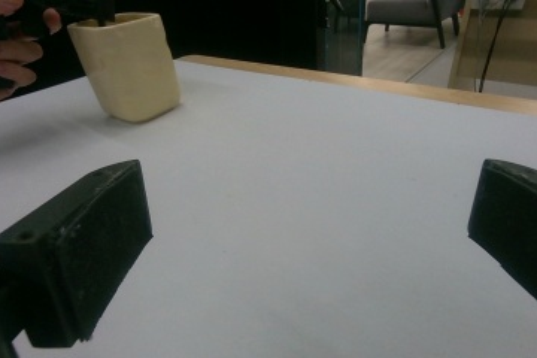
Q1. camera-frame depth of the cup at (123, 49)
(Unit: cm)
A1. 34.6 centimetres

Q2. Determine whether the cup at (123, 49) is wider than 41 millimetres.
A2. Yes

